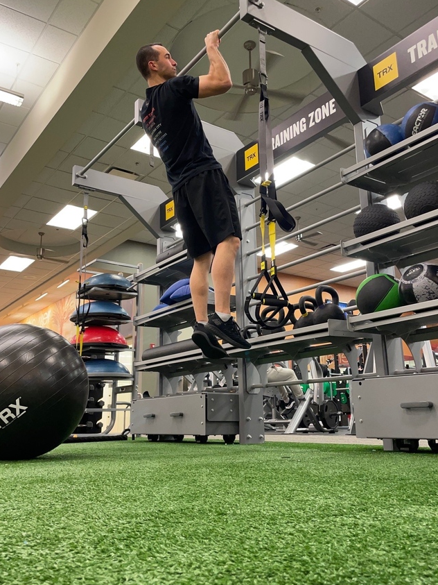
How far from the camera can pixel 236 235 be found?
91.4 inches

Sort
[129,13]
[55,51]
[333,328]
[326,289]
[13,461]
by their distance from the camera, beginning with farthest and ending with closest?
[55,51] > [129,13] > [326,289] > [333,328] > [13,461]

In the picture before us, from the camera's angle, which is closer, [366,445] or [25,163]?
[366,445]

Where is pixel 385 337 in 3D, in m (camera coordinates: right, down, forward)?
(0.89, 0.24, 2.60)

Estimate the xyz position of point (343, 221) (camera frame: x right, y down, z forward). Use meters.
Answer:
(2.40, -1.38, 9.39)

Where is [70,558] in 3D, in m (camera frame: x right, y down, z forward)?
(-0.17, 0.31, 0.57)

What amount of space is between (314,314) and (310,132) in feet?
4.79

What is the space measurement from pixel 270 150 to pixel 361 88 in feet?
4.21

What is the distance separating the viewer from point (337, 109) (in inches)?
127

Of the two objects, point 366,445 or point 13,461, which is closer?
point 13,461

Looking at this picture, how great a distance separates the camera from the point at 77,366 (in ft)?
6.80

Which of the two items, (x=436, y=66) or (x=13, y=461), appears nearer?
(x=13, y=461)

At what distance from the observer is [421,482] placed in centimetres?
117

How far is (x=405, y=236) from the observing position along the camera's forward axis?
7.64 ft

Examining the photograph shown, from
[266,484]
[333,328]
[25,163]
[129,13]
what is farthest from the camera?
[25,163]

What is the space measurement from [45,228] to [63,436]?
7662mm

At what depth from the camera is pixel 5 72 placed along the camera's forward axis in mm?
5627

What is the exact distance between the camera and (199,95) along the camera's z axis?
2298 millimetres

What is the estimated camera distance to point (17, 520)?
796mm

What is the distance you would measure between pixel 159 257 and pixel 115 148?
300cm

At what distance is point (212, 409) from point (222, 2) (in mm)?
3623

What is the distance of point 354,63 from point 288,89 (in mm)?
2397

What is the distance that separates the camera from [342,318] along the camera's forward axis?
261 cm
